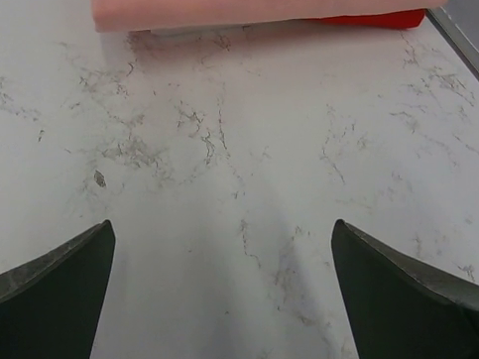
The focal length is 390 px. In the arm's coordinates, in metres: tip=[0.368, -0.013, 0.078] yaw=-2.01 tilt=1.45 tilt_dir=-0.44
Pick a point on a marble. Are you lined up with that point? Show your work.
Marble: pixel (222, 145)
Going straight down, the gripper lands at: (225, 284)
Offset right in the image ≈ -0.001 m
Offset up in the image ≈ 0.089 m
Image right, in the arm's axes = (cos(yaw), sin(yaw)) = (cos(-2.01), sin(-2.01)) = (-0.425, -0.905)
Image up, in the arm's axes = (-sin(yaw), cos(yaw)) = (0.905, -0.425)
Move = offset right × image right + offset up × image up = -0.001 × (-0.425, -0.905) + 0.089 × (0.905, -0.425) = (0.081, -0.037) m
New position = tip + move = (0.368, -0.013) + (0.081, -0.037) = (0.449, -0.050) m
Length of the move = √(0.081² + (-0.037)²) = 0.089 m
Lined up (within 0.02 m)? 0.089 ≥ 0.02, so no
